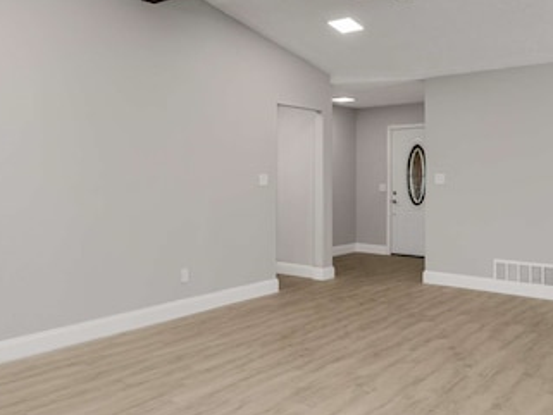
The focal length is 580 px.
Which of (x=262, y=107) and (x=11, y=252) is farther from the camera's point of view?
(x=262, y=107)

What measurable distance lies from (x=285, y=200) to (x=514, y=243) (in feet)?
9.44

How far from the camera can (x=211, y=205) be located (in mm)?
5671

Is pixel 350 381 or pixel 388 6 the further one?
pixel 388 6

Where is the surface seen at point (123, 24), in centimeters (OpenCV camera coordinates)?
(-128, -154, 486)

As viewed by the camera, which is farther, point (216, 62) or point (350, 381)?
point (216, 62)

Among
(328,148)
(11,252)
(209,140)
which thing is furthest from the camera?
(328,148)

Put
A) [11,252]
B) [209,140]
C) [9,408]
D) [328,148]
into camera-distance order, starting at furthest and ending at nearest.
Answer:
[328,148] → [209,140] → [11,252] → [9,408]

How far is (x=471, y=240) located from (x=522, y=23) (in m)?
2.56

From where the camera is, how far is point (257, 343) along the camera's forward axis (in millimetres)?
4599

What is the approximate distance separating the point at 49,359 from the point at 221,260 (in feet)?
6.34

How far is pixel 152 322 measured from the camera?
203 inches

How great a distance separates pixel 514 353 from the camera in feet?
13.9

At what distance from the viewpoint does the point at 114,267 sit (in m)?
4.91

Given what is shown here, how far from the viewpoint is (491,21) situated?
4.95m

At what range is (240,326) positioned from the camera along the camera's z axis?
511cm

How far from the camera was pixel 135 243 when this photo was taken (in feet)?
16.6

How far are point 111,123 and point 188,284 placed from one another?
1658mm

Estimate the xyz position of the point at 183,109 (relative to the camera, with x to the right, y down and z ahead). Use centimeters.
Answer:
(-85, -91, 537)

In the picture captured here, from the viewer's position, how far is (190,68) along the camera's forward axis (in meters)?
5.41

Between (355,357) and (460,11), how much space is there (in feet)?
9.82

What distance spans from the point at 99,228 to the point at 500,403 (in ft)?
10.6

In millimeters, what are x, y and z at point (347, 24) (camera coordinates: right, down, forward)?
(681, -1754, 5449)
